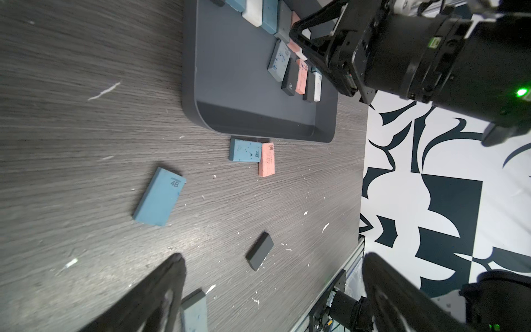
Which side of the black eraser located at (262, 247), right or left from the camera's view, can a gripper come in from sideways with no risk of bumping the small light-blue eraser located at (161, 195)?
Right.
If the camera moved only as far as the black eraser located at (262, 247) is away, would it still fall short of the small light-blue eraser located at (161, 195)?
No.
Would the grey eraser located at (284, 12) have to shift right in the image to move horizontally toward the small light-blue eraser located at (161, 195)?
No.
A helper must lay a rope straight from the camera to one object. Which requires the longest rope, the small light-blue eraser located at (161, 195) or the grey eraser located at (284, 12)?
The grey eraser.
